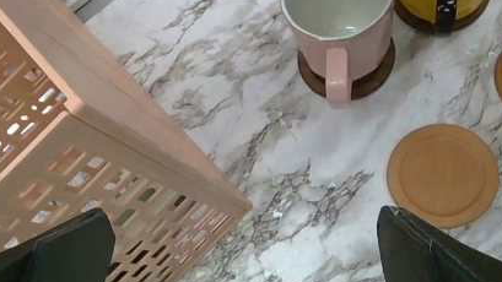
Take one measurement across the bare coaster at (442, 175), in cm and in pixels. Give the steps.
Physical span ≈ 9.0 cm
Edges: (395, 146), (492, 201)
Apparent span = √((492 − 395)² + (201 − 146)²) = 112 px
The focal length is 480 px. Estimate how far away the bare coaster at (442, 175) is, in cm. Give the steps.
Depth = focal length × physical span / apparent span = 480 × 9.0 / 112 = 38.6 cm
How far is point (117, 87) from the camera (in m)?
0.314
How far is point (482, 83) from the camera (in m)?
0.422
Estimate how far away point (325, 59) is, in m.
0.363
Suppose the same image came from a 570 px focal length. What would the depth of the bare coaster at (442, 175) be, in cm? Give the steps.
Depth = focal length × physical span / apparent span = 570 × 9.0 / 112 = 45.8 cm
